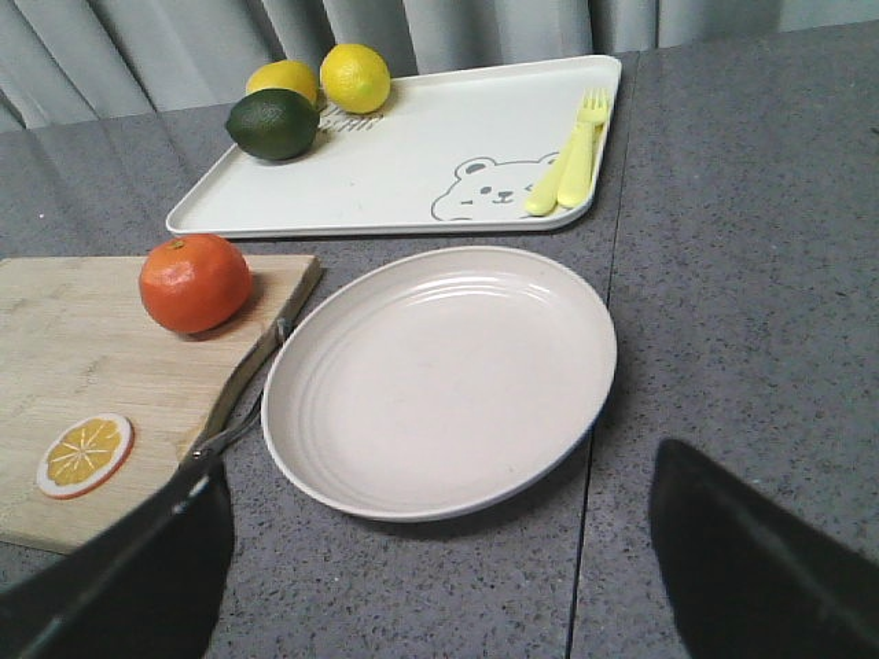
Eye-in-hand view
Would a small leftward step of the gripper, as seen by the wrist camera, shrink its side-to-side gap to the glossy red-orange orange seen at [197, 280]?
Yes.
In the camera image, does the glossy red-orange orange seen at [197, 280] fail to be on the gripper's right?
Yes.
